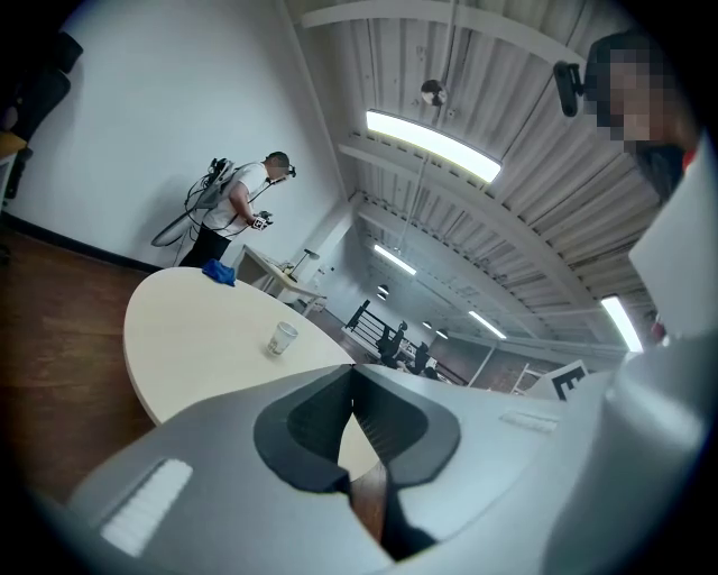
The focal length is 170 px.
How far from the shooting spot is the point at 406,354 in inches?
129.93

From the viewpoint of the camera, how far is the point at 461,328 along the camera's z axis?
4093mm

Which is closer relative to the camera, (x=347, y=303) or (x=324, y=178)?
(x=324, y=178)

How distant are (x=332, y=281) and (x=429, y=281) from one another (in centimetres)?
268.6

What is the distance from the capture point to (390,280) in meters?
4.623

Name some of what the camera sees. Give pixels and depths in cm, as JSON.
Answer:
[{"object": "cup", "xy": [284, 336], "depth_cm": 43.6}]

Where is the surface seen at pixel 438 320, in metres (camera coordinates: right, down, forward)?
(2.255, 0.888, 4.219)

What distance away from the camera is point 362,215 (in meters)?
3.189

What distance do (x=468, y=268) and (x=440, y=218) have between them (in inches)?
41.77

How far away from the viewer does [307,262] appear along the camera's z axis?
9.505ft

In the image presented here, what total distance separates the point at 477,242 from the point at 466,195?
39.13 inches

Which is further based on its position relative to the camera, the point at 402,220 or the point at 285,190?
the point at 402,220

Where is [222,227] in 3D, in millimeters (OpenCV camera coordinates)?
(-853, -392, 906)

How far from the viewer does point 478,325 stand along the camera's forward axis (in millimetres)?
3861

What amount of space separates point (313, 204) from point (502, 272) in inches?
126.79

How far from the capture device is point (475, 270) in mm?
2616

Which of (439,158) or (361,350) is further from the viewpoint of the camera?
(361,350)

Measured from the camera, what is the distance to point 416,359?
2792 mm
